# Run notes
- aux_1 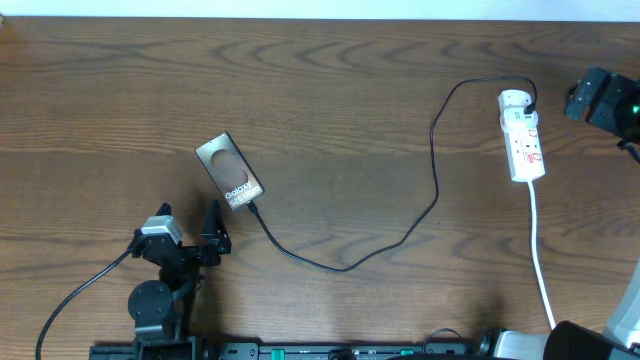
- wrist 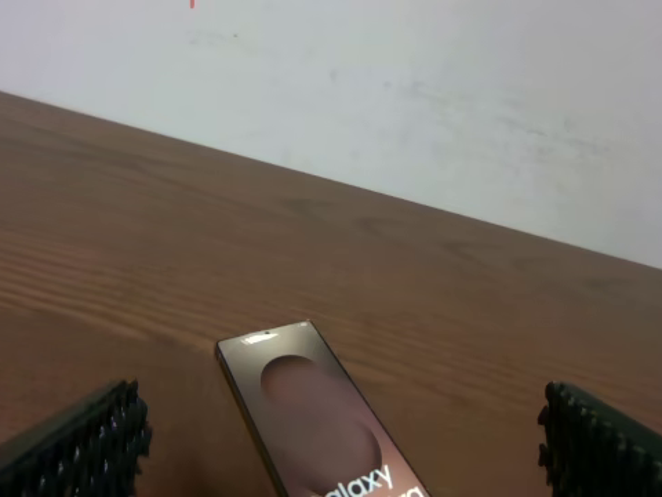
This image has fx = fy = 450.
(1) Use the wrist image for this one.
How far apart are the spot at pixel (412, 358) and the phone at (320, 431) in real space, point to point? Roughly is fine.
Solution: 11 cm
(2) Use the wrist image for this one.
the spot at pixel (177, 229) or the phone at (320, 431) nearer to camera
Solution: the phone at (320, 431)
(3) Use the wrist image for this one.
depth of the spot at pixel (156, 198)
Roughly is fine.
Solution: 46 cm
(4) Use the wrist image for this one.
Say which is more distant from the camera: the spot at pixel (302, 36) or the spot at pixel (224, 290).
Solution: the spot at pixel (302, 36)
